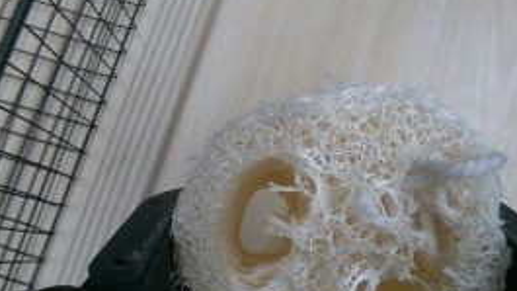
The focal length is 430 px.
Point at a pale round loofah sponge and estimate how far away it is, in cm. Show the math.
Location: (342, 252)
Edges: (177, 255), (502, 235)
Size in pixels = sqrt((502 - 177)^2 + (255 - 235)^2) = 326 px
Actual size ≈ 5.9 cm
Depth = focal length * actual size / size in pixels = 430 * 5.9 / 326 = 7.8 cm
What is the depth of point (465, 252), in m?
0.07
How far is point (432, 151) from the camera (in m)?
0.07
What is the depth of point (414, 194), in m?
0.07
